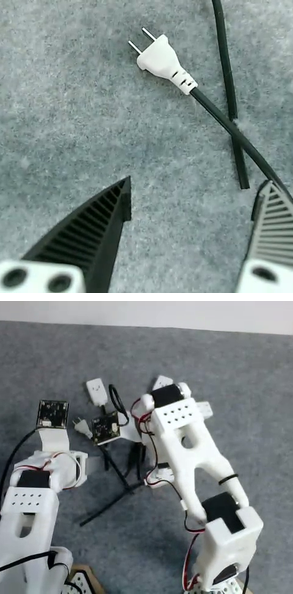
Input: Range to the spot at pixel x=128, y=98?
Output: About 7.1 inches.
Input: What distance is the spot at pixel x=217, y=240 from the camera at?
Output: About 6.5 inches.
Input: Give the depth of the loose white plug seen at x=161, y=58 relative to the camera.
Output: About 6.7 inches.
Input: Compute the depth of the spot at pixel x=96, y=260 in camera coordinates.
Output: About 3.3 inches.
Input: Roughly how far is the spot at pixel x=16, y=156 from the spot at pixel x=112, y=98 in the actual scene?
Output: About 2.8 inches.
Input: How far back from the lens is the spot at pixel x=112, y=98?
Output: About 7.1 inches.
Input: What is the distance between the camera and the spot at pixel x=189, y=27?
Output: About 7.3 inches.
